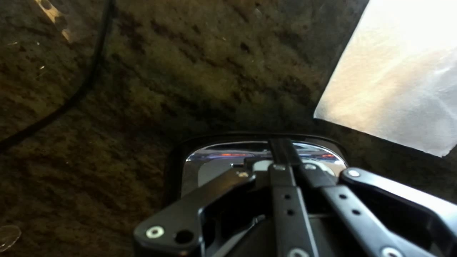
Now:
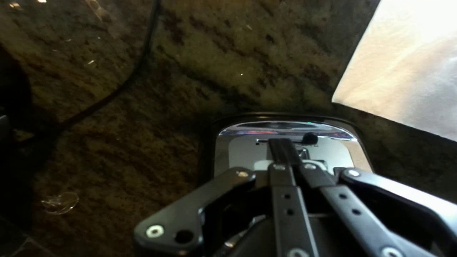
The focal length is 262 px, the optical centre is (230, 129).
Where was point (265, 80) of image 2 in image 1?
[240, 94]
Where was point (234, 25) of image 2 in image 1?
[204, 32]
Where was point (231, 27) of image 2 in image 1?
[200, 34]
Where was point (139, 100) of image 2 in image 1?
[92, 117]
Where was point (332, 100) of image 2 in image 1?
[314, 116]
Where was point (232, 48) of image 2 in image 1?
[202, 58]
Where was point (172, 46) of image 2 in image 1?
[131, 54]
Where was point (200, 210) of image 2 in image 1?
on the gripper
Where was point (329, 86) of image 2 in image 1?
[310, 100]
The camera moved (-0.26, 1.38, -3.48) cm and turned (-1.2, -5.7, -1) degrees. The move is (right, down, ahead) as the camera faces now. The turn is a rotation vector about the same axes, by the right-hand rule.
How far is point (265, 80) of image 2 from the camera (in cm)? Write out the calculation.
In image 1: (240, 94)
Lens distortion: small
Corrected for the turn = (240, 94) rotated by (1.2, 5.7, 1) degrees = (267, 88)
Shift in y = 88 − 80 = 8 px, too small to triangulate
Depth ≈ 27.1 cm
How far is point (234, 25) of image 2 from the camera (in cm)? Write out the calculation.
In image 1: (204, 32)
Lens distortion: small
Corrected for the turn = (204, 32) rotated by (1.2, 5.7, 1) degrees = (232, 26)
Shift in x = 232 − 234 = -2 px, too small to triangulate
Depth ≈ 24.7 cm
